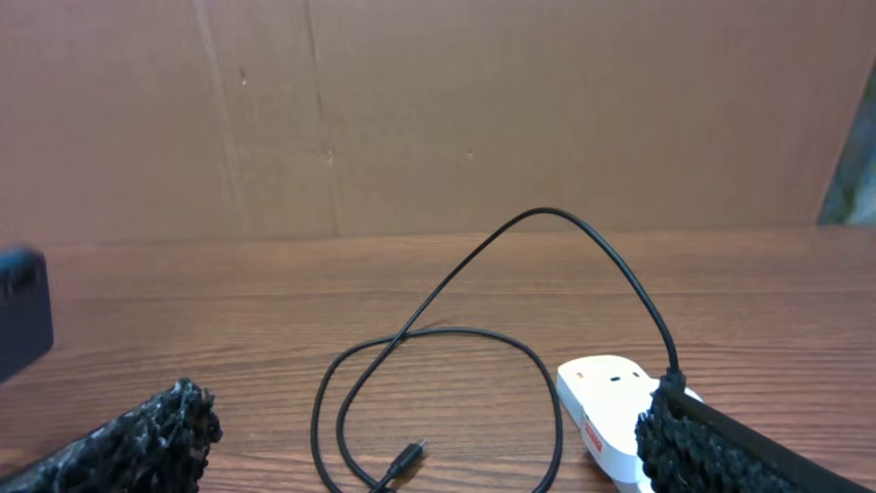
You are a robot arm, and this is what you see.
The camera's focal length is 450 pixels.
To close the sideways distance to the phone, should the arm shift left or right as seen by the wrist camera?
=> left
To touch the white adapter and then the phone, should the gripper travel to the left or right?
=> left
Ranked by vertical place in the image, with rank 1 nearest the top edge, which of the phone or the white adapter has the lower-numbered rank?
=> the phone
Sweeping your eyes across from the right edge, would the white adapter be seen after or before the midpoint?
=> before
